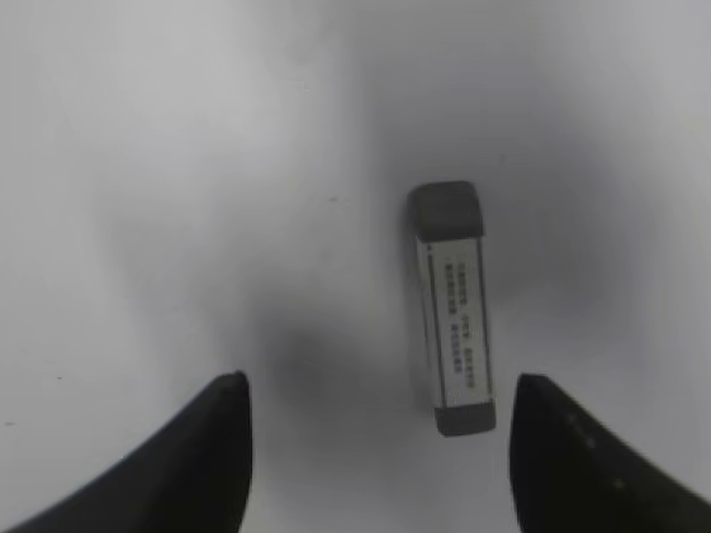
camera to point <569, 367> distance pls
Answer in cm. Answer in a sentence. In camera coordinates, point <569, 367> has a depth of 16.9 cm.
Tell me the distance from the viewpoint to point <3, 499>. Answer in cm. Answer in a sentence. Measured from the camera, point <3, 499> is 17.5 cm away.
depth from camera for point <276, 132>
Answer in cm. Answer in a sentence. Point <276, 132> appears at a camera distance of 14.5 cm.
